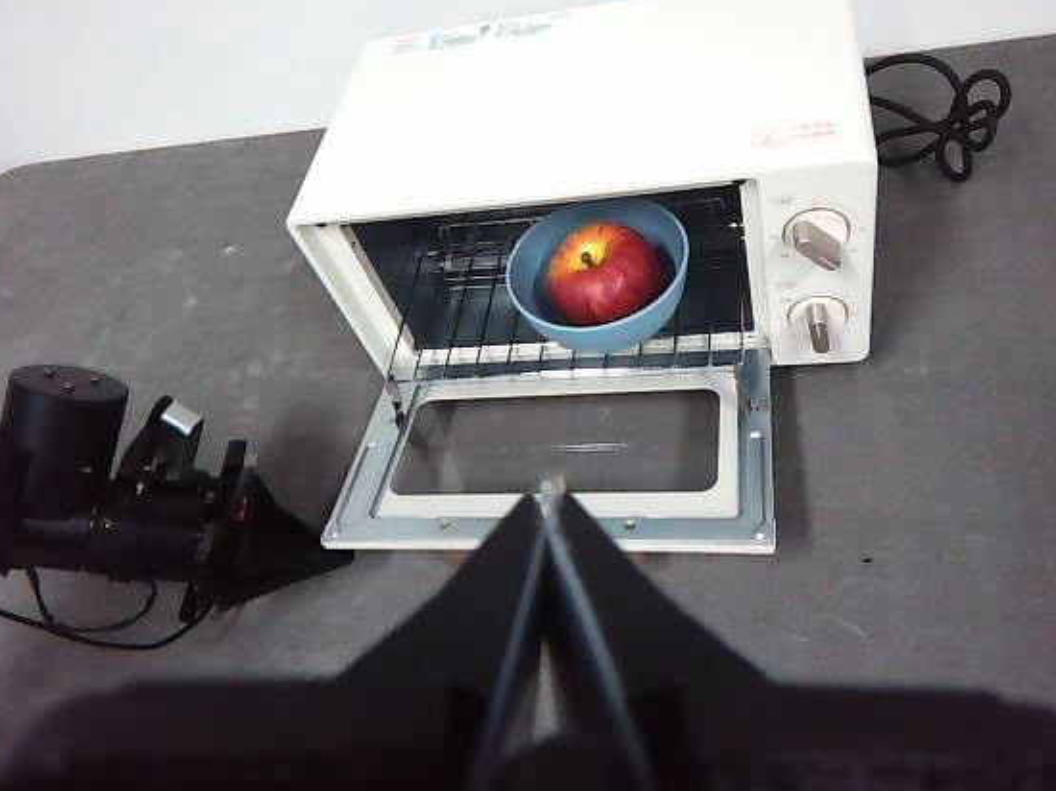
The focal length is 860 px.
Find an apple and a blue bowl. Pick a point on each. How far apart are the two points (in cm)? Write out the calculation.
Apple: pixel (605, 271), depth ~ 53.3 cm
Blue bowl: pixel (644, 215), depth ~ 54.7 cm
Gap in the image plane ~ 4.4 cm
Depth gap = 54.7 - 53.3 = 1.4 cm
Total distance = sqrt(gap in the image plane**2 + depth gap**2) = sqrt(4.4**2 + 1.4**2) = 4.6 cm
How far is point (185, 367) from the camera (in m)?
0.785
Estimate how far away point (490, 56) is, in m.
0.611
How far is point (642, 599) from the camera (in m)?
0.094
